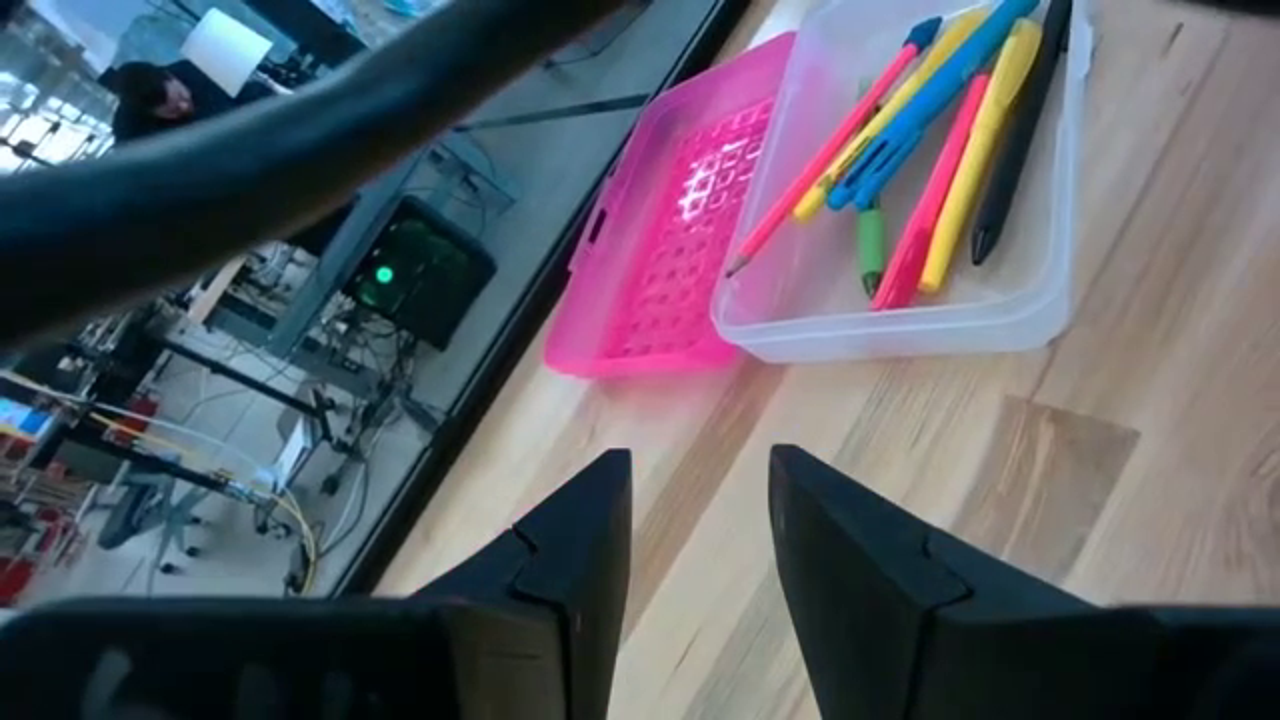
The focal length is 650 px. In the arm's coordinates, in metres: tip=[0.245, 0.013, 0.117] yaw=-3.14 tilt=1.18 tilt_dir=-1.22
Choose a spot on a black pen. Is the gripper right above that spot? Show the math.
Black pen: at (1011, 159)
Where the gripper would land: (971, 662)
Error right in the image ≈ 0.075 m
Error up in the image ≈ 0.170 m
Image right, in the arm's axes = (cos(yaw), sin(yaw)) = (cos(-3.14), sin(-3.14)) = (-1.000, -0.002)
Image up, in the arm's axes = (-sin(yaw), cos(yaw)) = (0.002, -1.000)
Move = error right × image right + error up × image up = 0.075 × (-1.000, -0.002) + 0.170 × (0.002, -1.000) = (-0.075, -0.170) m
Goal = tip + move = (0.245, 0.013) + (-0.075, -0.170) = (0.170, -0.157) m
Distance to move = √((-0.075)² + (-0.170)²) = 0.186 m
Lined up (within 0.02 m)? 0.186 ≥ 0.02, so no
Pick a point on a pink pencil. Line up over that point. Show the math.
Pink pencil: at (923, 37)
Where the gripper would land: (971, 662)
Error right in the image ≈ 0.072 m (as if seen from straight overhead; perspective puts the point's pixel left of the landing spot)
Error up in the image ≈ 0.275 m
Image right, in the arm's axes = (cos(yaw), sin(yaw)) = (cos(-3.14), sin(-3.14)) = (-1.000, -0.002)
Image up, in the arm's axes = (-sin(yaw), cos(yaw)) = (0.002, -1.000)
Move = error right × image right + error up × image up = 0.072 × (-1.000, -0.002) + 0.275 × (0.002, -1.000) = (-0.071, -0.275) m
Goal = tip + move = (0.245, 0.013) + (-0.071, -0.275) = (0.174, -0.262) m
Distance to move = √((-0.071)² + (-0.275)²) = 0.284 m
Lined up to begin with (within 0.02 m)? 0.284 ≥ 0.02, so no
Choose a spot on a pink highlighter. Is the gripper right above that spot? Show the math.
Pink highlighter: at (905, 271)
Where the gripper would land: (971, 662)
Error right in the image ≈ 0.025 m (as if seen from straight overhead; perspective puts the point's pixel left of the landing spot)
Error up in the image ≈ 0.137 m
Image right, in the arm's axes = (cos(yaw), sin(yaw)) = (cos(-3.14), sin(-3.14)) = (-1.000, -0.002)
Image up, in the arm's axes = (-sin(yaw), cos(yaw)) = (0.002, -1.000)
Move = error right × image right + error up × image up = 0.025 × (-1.000, -0.002) + 0.137 × (0.002, -1.000) = (-0.025, -0.137) m
Goal = tip + move = (0.245, 0.013) + (-0.025, -0.137) = (0.220, -0.124) m
Distance to move = √((-0.025)² + (-0.137)²) = 0.139 m
Lined up (within 0.02 m)? 0.139 ≥ 0.02, so no
